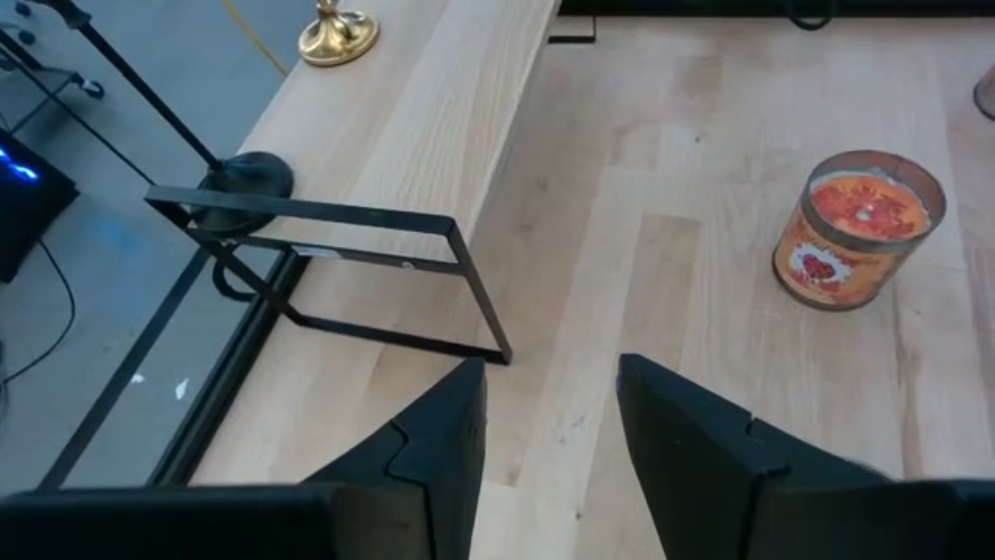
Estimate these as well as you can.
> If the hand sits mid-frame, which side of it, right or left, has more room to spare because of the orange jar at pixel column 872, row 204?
left
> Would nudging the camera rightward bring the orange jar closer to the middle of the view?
yes
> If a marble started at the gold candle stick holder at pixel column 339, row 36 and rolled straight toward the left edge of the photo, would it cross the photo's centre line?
no
